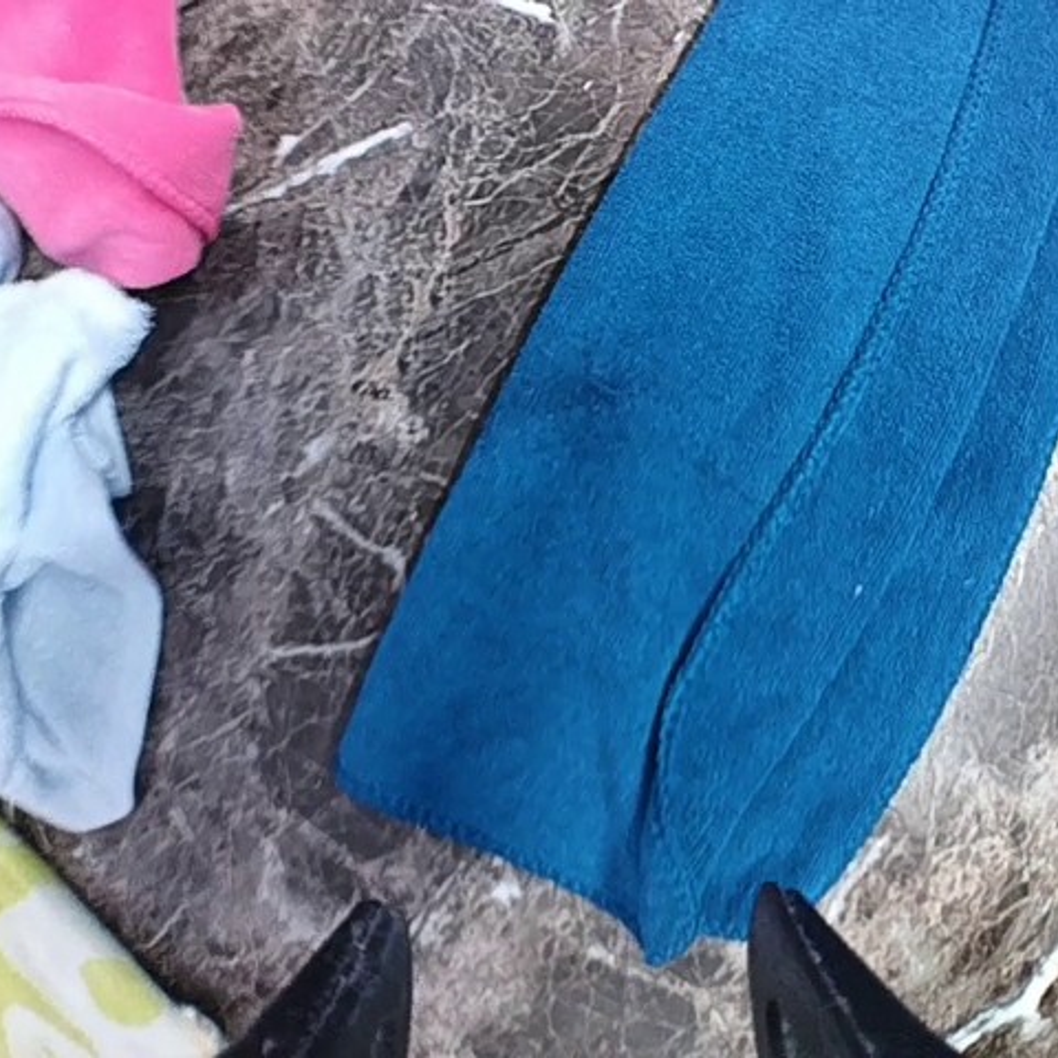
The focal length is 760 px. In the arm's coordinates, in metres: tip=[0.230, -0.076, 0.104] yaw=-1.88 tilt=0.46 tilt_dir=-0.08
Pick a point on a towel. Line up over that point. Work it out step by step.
Towel: pixel (677, 644)
Going straight down, the gripper lands at: (620, 759)
Error right in the picture ≈ 0.015 m
Error up in the picture ≈ 0.029 m
Picture right, in the arm's axes = (cos(yaw), sin(yaw)) = (cos(-1.88), sin(-1.88)) = (-0.304, -0.953)
Picture up, in the arm's axes = (-sin(yaw), cos(yaw)) = (0.953, -0.304)
Move = error right × picture right + error up × picture up = 0.015 × (-0.304, -0.953) + 0.029 × (0.953, -0.304) = (0.023, -0.023) m
Goal = tip + move = (0.230, -0.076) + (0.023, -0.023) = (0.253, -0.099) m
Length of the move = √(0.023² + (-0.023)²) = 0.033 m
Lined up before moving (within 0.02 m)? 0.033 ≥ 0.02, so no
